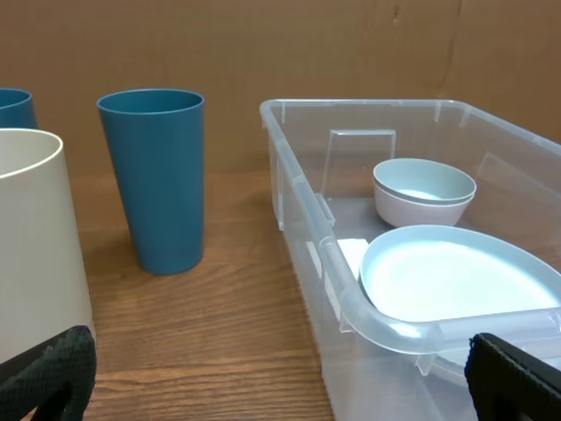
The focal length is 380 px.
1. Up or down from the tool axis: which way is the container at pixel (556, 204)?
down
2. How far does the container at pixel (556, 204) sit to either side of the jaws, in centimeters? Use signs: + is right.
+25.9
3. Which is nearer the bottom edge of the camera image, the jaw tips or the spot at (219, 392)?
the spot at (219, 392)
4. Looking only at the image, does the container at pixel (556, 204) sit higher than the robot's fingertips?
yes
